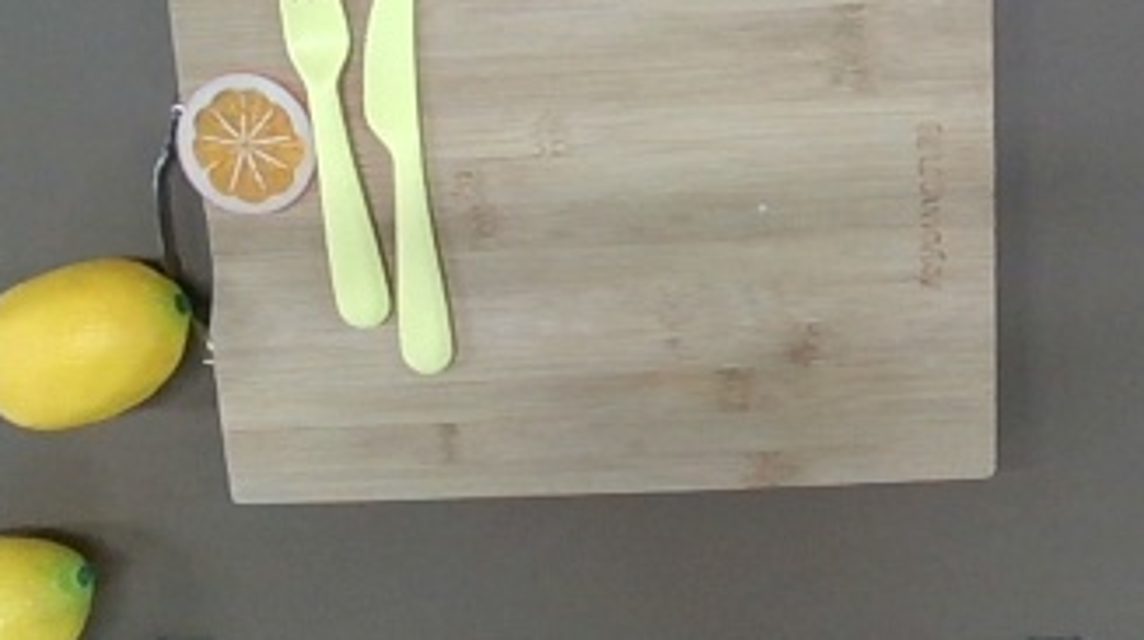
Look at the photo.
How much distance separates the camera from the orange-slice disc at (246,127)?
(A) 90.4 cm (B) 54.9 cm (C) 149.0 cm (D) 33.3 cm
B
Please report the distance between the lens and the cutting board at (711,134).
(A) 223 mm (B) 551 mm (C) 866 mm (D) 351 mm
B
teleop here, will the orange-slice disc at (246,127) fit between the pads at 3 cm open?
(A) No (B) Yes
A
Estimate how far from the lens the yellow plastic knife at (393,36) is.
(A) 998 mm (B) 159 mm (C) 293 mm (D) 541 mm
D
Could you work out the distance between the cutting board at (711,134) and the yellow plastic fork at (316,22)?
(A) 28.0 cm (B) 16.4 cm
B
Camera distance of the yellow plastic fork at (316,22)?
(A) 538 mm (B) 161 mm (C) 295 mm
A
